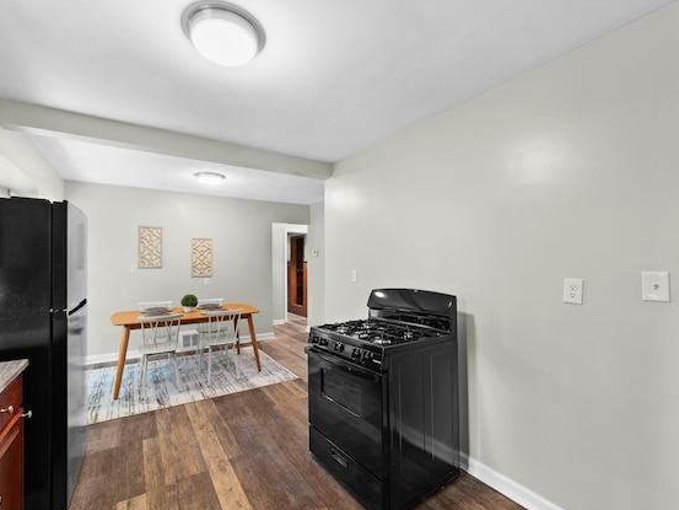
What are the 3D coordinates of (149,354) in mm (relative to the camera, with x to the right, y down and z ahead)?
(-1967, 1022, 3318)

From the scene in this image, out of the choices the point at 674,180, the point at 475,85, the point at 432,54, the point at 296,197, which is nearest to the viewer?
the point at 674,180

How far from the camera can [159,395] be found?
331 centimetres

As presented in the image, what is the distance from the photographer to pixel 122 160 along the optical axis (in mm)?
3375

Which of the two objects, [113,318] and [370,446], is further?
[113,318]

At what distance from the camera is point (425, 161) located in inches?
99.3

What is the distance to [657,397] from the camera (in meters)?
1.47

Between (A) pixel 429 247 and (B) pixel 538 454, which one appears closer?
(B) pixel 538 454

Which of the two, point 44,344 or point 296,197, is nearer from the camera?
point 44,344

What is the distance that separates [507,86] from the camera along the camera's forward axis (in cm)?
201

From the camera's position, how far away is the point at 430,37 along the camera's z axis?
1598mm

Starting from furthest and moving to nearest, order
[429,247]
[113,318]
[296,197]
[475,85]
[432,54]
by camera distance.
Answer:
[296,197], [113,318], [429,247], [475,85], [432,54]

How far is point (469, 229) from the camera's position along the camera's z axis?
2.21 metres

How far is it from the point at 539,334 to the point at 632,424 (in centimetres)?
50

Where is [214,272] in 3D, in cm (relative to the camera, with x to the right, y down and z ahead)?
(-205, 28, 529)

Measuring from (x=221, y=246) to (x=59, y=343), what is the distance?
377 centimetres

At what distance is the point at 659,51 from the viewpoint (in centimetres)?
146

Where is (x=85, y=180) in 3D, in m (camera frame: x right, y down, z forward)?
(-3.34, -0.98, 4.17)

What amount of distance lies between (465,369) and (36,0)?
291cm

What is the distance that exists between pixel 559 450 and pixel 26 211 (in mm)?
3000

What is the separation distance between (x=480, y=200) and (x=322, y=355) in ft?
4.68

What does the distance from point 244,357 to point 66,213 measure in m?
3.35

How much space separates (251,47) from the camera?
4.99 ft
